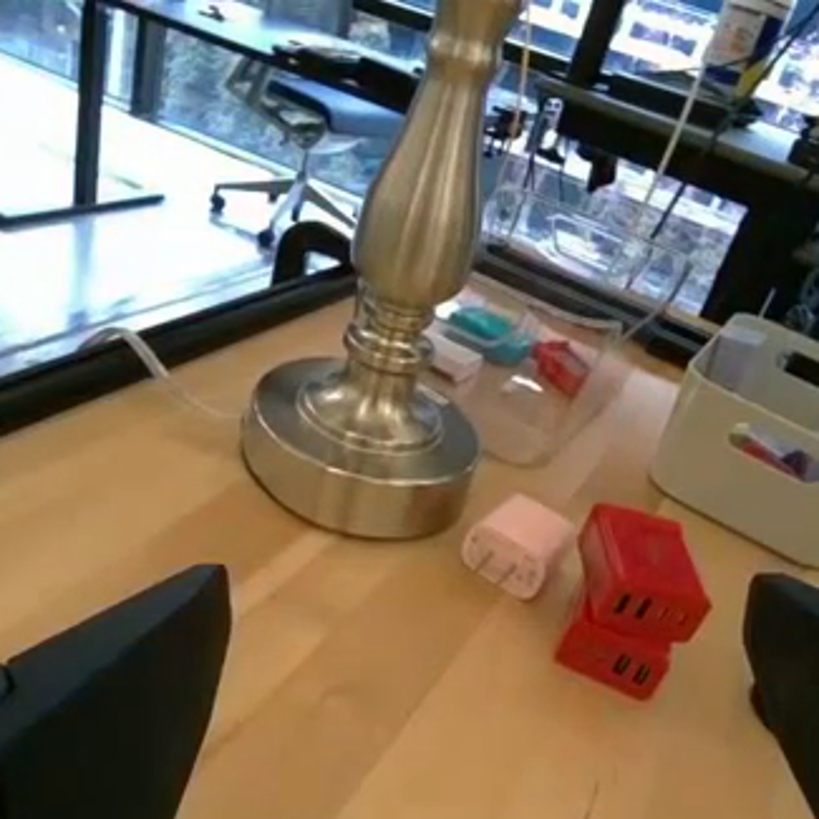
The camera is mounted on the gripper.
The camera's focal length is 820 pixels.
Starting above the red block at 643,588, does the gripper need to move right in the image to reach the pink charger?
A. no
B. yes
A.
Someone behind the camera has a finger on the pink charger. Should I tell them to slide it left or right to reach the red block at 643,588?
A. left
B. right
B.
